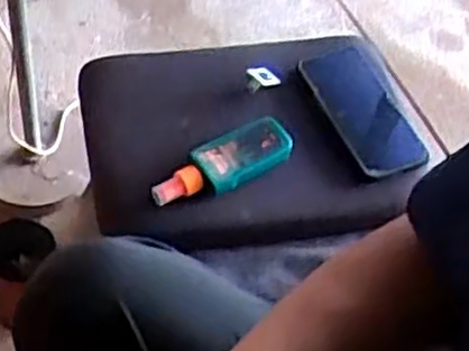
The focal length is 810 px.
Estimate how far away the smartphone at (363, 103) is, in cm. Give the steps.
Opposite edges: (331, 51), (401, 172)
True size across the view ≈ 15.5 cm
Size in pixels = √((401 - 331)² + (172 - 51)²) = 140 px
Depth = focal length × true size / size in pixels = 810 × 15.5 / 140 = 89.7 cm
